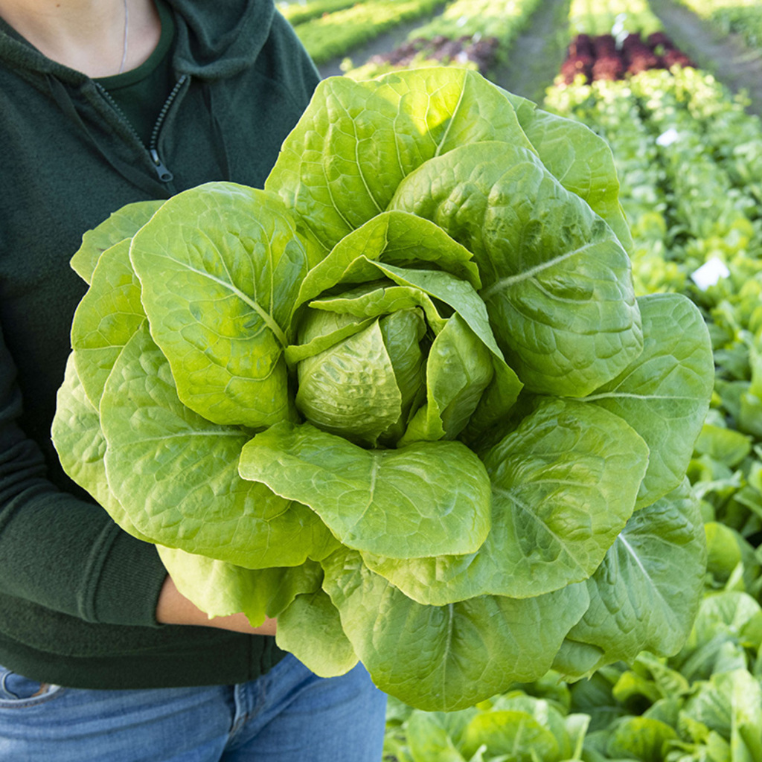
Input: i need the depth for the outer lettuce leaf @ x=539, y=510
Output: roughly 22.9 inches
